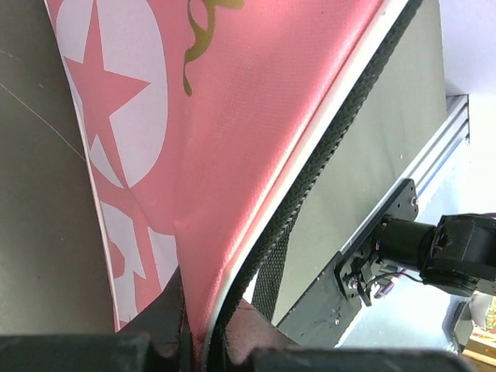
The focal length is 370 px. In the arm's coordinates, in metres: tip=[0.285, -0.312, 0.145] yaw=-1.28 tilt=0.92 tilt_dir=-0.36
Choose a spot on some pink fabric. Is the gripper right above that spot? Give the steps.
Pink fabric: pixel (201, 200)
Where the gripper would land: (105, 233)
Offset right in the picture ≈ -0.029 m, after correcting for the viewing angle (in raw pixels, the point is right of the landing spot)
Offset up in the picture ≈ 0.035 m
Picture right, in the arm's axes = (cos(yaw), sin(yaw)) = (cos(-1.28), sin(-1.28)) = (0.287, -0.958)
Picture up, in the arm's axes = (-sin(yaw), cos(yaw)) = (0.958, 0.287)
Move = offset right × picture right + offset up × picture up = -0.029 × (0.287, -0.958) + 0.035 × (0.958, 0.287) = (0.025, 0.038) m
Target = tip + move = (0.285, -0.312) + (0.025, 0.038) = (0.310, -0.274) m
Distance to move = √(0.025² + 0.038²) = 0.045 m
Lined up (within 0.02 m)? 0.045 ≥ 0.02, so no
